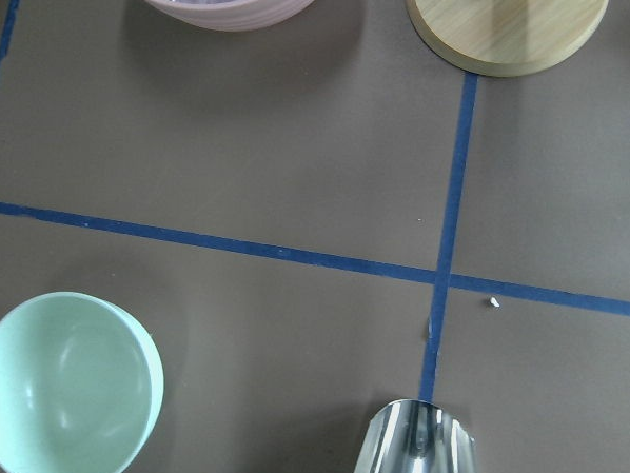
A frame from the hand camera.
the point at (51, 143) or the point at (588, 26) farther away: The point at (51, 143)
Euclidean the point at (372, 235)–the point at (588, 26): 0.22 metres
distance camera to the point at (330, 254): 0.37 metres
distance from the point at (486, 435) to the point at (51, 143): 0.41 metres
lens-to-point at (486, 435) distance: 0.35 metres
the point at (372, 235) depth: 0.37 metres
